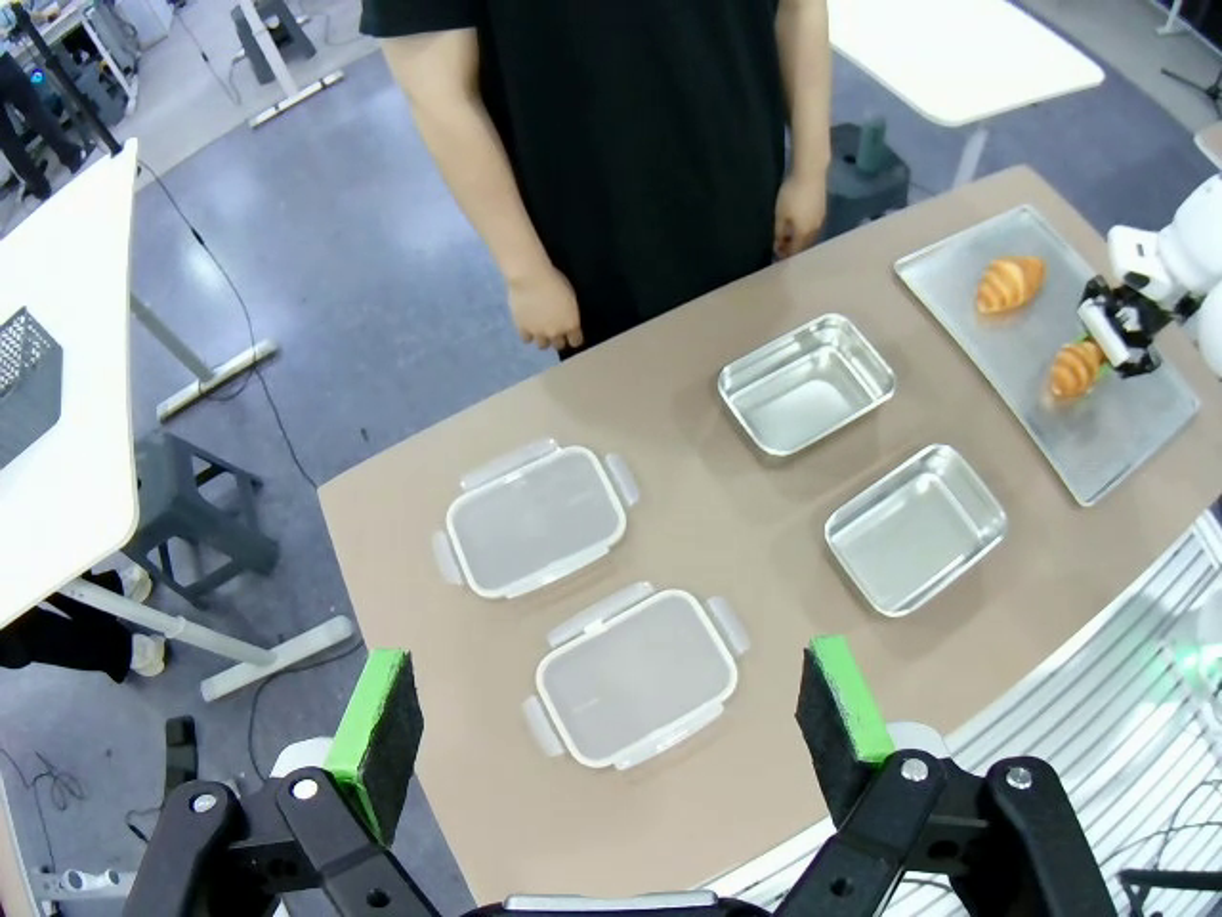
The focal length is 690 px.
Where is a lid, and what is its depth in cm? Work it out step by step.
Location: (646, 673)
Edge pixels: (552, 719), (717, 631)
Size in pixels = √((717 - 552)² + (719 - 631)²) = 187 px
Physical size ≈ 19.2 cm
Depth = focal length · physical size / size in pixels = 690 · 19.2 / 187 = 70.8 cm
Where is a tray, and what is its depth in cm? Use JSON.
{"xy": [923, 524], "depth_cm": 71.2}
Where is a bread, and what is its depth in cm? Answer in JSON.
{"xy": [1012, 281], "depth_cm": 78.3}
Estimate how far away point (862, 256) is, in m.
0.87
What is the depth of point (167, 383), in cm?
208.8
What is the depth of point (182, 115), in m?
2.92
